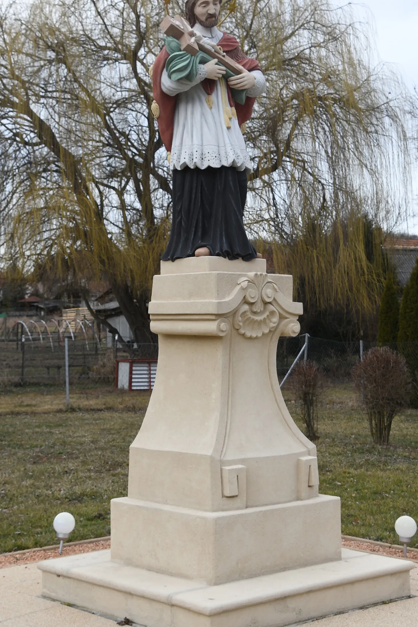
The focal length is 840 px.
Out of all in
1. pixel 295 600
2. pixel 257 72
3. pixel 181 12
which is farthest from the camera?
pixel 181 12

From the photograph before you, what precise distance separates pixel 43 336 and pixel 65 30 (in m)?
12.3

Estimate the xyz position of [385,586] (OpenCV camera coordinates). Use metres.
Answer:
(1.09, 1.69, 5.22)

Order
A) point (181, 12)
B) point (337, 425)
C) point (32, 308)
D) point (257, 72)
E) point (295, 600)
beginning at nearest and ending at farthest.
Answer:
point (295, 600) < point (257, 72) < point (337, 425) < point (181, 12) < point (32, 308)

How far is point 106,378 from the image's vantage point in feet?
71.6

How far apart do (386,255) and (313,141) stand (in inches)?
143

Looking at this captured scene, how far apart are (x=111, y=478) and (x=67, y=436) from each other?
3640mm

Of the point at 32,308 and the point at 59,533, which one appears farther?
the point at 32,308

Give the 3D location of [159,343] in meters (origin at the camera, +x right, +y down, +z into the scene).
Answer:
(-0.33, 0.20, 5.55)

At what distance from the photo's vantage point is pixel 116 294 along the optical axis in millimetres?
21717

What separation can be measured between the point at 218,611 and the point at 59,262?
1459 centimetres

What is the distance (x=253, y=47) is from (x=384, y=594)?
15341mm

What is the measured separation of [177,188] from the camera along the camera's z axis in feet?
18.7

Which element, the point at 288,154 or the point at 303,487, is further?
the point at 288,154

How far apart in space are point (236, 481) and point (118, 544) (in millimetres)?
961

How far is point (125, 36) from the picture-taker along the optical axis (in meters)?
19.2

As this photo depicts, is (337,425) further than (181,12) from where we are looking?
No

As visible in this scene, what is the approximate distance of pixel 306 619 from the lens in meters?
4.81

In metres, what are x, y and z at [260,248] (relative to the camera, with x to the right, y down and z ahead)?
(1.13, -1.42, 18.27)

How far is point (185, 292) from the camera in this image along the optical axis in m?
5.30

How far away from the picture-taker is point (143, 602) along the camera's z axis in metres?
4.74

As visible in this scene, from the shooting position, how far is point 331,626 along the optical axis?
4719 millimetres

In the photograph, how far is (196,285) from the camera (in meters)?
5.24
